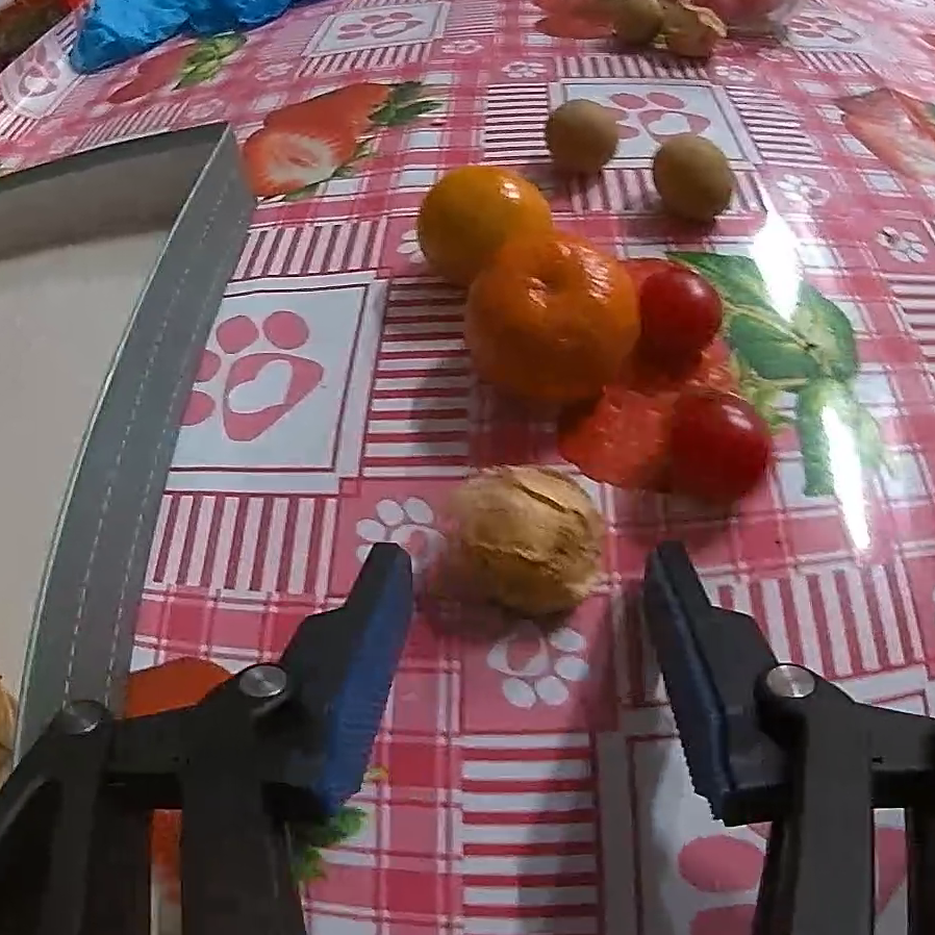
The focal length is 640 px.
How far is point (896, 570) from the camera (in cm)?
12.4
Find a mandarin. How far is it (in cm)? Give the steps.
Pixel: (553, 308)
Edges: (509, 392), (593, 247)
Span in the image = √((593 − 509)² + (392 − 247)²) = 168 px
True span ≈ 3.7 cm
Distance from the camera = focal length × true span ÷ span in the image = 640 × 3.7 ÷ 168 = 14.1 cm
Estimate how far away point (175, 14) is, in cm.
34.7
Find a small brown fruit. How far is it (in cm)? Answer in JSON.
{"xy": [691, 172], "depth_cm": 18.0}
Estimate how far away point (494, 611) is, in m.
0.125
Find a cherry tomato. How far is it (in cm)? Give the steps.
Pixel: (721, 439)
Edges: (714, 500), (728, 394)
Span in the image = √((728 − 714)² + (500 − 394)²) = 107 px
True span ≈ 2.3 cm
Distance from the camera = focal length × true span ÷ span in the image = 640 × 2.3 ÷ 107 = 13.8 cm
